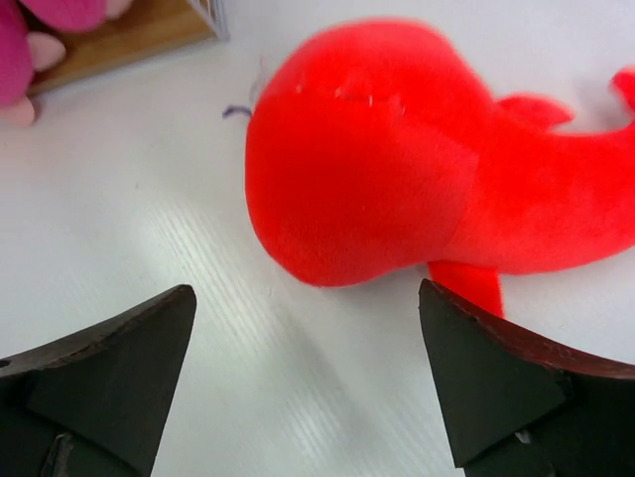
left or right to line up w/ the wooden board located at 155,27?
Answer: left
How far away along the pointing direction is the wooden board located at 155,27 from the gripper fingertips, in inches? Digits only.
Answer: 7.6
